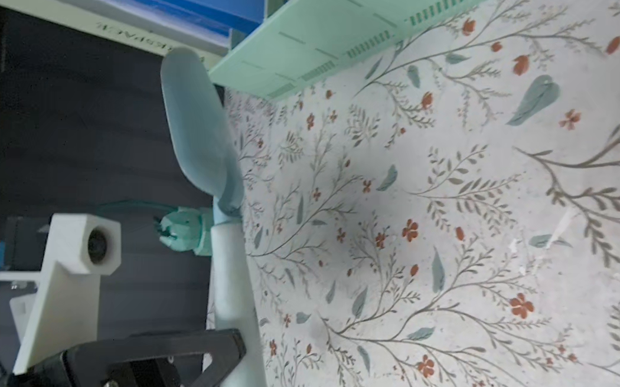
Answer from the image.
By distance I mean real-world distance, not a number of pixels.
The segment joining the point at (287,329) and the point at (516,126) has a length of 12.6 inches.
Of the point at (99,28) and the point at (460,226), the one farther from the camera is the point at (99,28).
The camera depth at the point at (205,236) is 21.9 inches.
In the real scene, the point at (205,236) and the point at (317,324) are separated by 8.7 inches, point to point.
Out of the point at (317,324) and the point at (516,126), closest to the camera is the point at (516,126).
